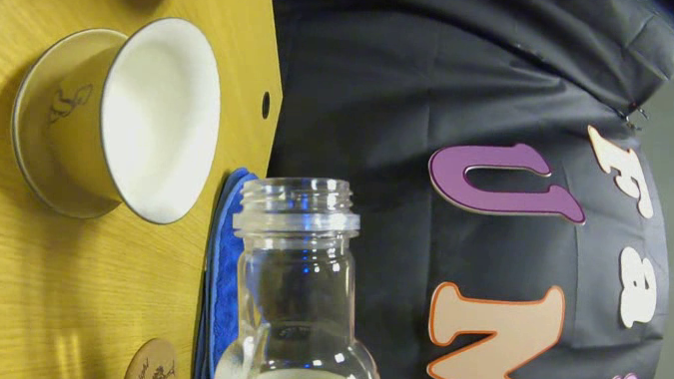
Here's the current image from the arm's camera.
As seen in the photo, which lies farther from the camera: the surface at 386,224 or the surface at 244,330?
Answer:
surface at 386,224
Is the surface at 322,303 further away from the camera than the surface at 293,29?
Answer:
Nope
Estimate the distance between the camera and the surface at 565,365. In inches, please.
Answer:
17.7
